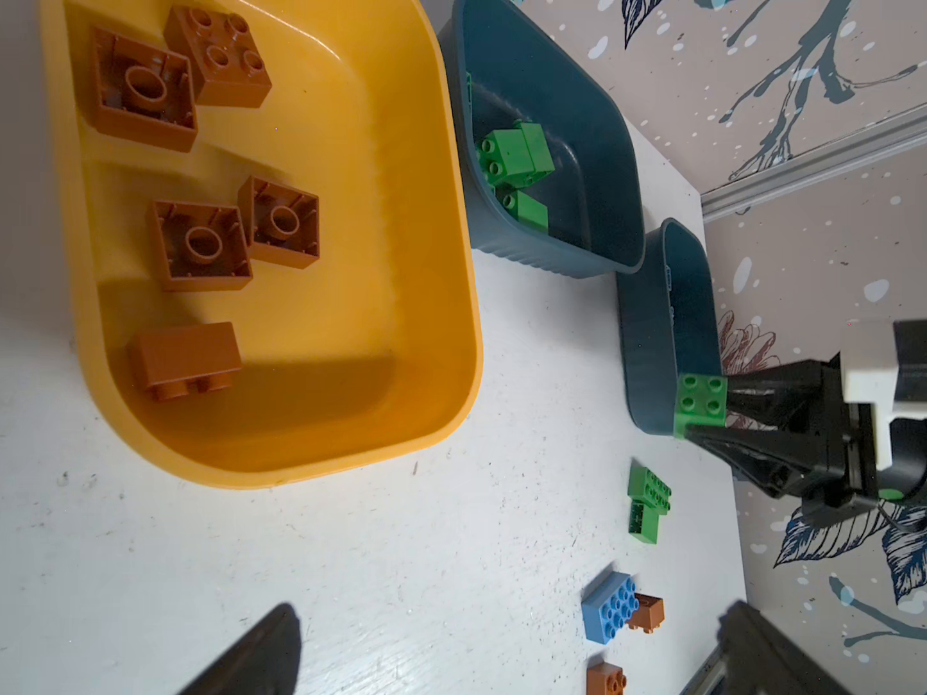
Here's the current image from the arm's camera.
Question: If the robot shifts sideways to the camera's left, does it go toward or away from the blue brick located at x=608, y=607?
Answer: away from

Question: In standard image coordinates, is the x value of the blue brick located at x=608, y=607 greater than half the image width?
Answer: yes

